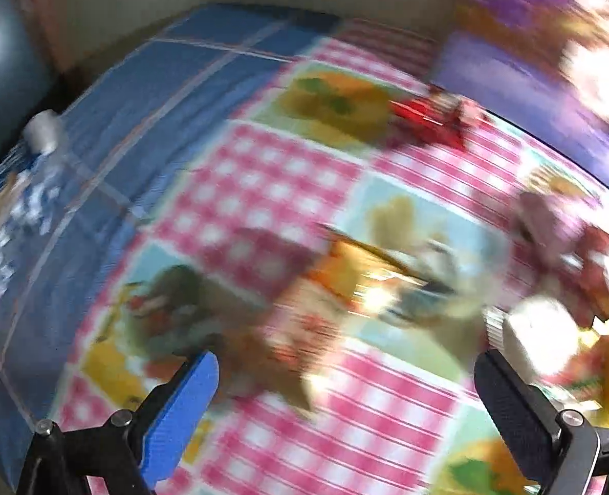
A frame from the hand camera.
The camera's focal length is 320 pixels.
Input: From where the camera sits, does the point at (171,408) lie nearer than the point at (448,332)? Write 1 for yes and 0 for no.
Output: 1
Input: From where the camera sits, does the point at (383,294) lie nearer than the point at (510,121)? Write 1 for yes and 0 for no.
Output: 1
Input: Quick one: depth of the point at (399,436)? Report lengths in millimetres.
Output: 156
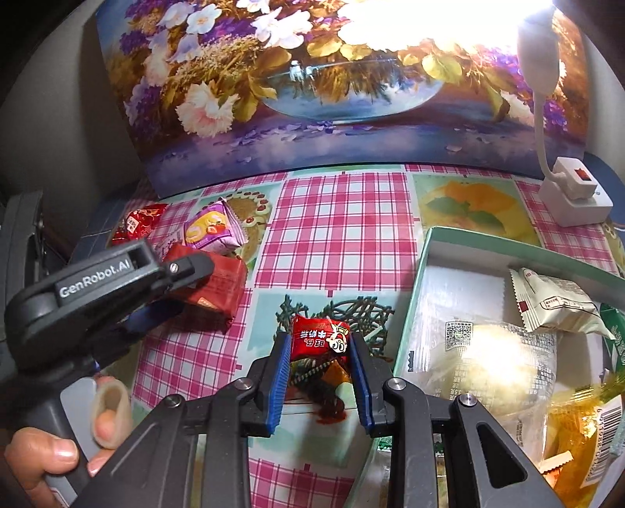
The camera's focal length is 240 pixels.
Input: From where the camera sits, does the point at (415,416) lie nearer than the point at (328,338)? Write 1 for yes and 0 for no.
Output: 1
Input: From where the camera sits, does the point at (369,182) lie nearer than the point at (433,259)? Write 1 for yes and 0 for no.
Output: 0
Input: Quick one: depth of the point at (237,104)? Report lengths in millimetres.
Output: 193
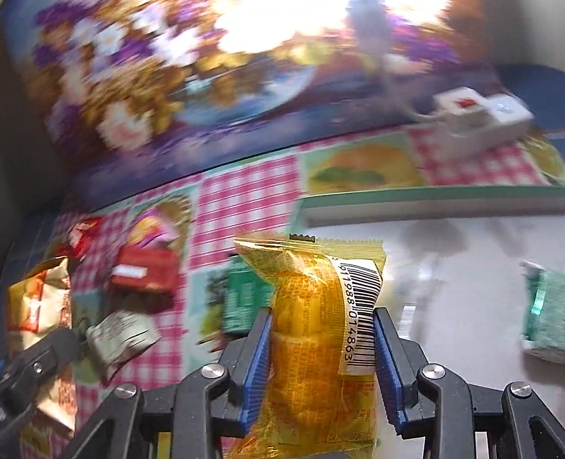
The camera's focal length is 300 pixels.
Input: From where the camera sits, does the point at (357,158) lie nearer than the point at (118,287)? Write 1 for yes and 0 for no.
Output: 0
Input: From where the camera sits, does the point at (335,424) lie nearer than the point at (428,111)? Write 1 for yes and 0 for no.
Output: 1
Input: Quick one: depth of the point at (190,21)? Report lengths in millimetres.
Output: 248
